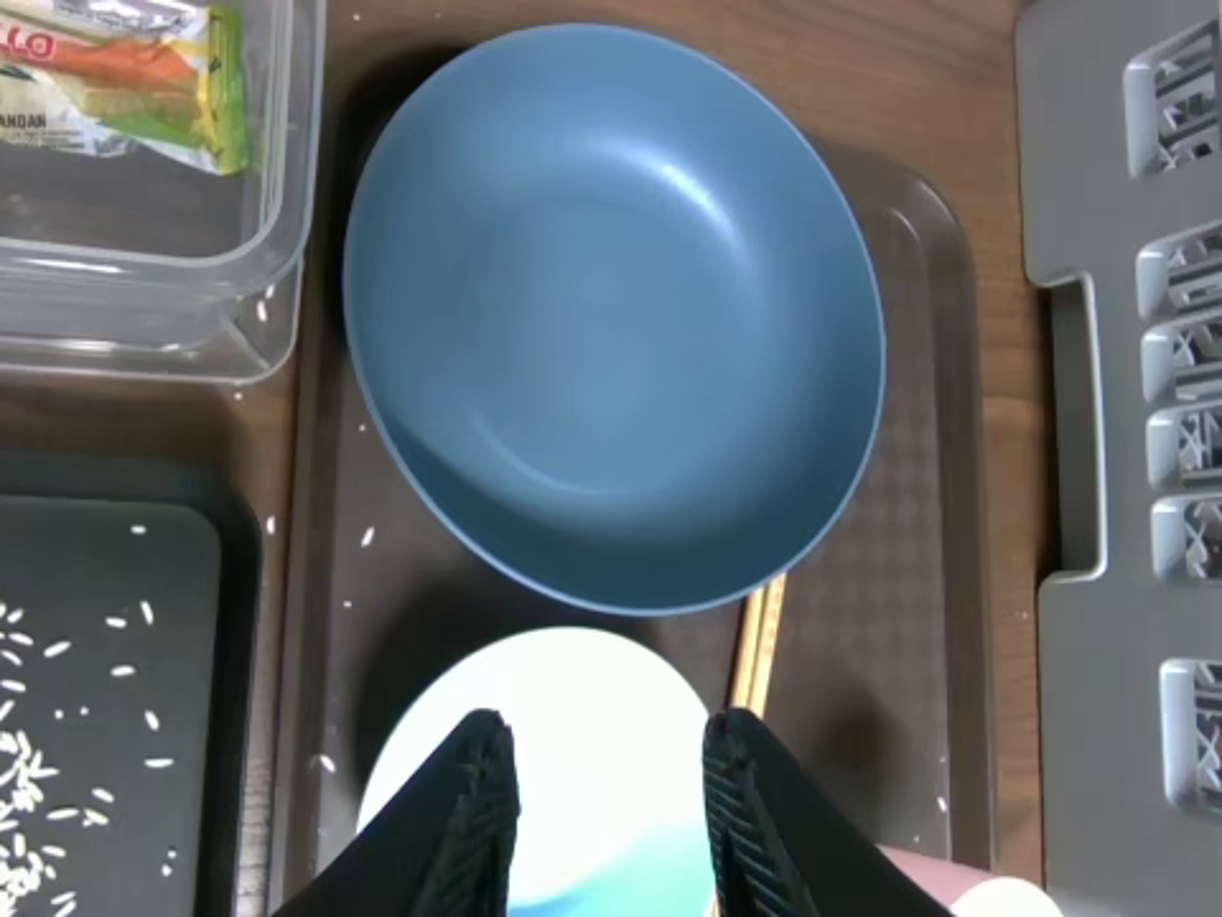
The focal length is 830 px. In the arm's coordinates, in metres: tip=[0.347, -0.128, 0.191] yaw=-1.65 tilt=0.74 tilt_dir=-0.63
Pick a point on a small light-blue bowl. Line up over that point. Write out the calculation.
Small light-blue bowl: pixel (614, 322)
Where the gripper would land: (336, 643)
Error right in the image: about 0.097 m
Error up in the image: about 0.122 m
Image right, in the arm's axes = (cos(yaw), sin(yaw)) = (cos(-1.65), sin(-1.65)) = (-0.079, -0.997)
Image up, in the arm's axes = (-sin(yaw), cos(yaw)) = (0.997, -0.079)
Move = error right * image right + error up * image up = 0.097 * (-0.079, -0.997) + 0.122 * (0.997, -0.079) = (0.114, -0.106) m
New position = tip + move = (0.347, -0.128) + (0.114, -0.106) = (0.461, -0.234) m
Length of the move = sqrt(0.114^2 + (-0.106)^2) = 0.156 m
Lined up before moving (within 0.02 m)? 0.156 >= 0.02, so no
